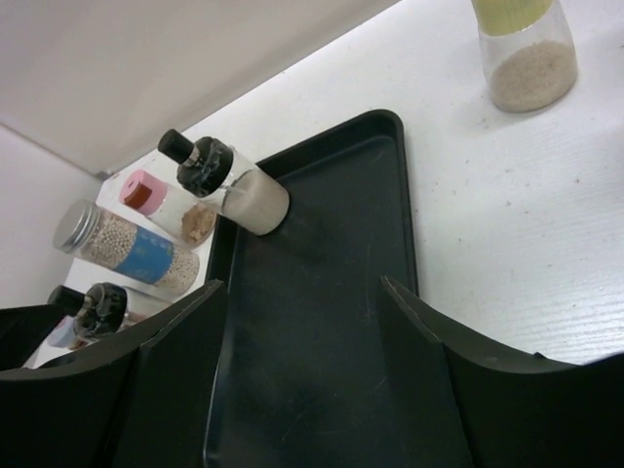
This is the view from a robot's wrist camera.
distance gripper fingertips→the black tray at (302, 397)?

About 8.0 inches.

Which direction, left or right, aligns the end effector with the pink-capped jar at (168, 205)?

Left.

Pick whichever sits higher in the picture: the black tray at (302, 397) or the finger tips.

The finger tips.

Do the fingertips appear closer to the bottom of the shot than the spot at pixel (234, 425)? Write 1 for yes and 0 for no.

0.

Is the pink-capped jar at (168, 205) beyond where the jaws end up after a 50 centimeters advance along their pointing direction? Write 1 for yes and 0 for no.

0

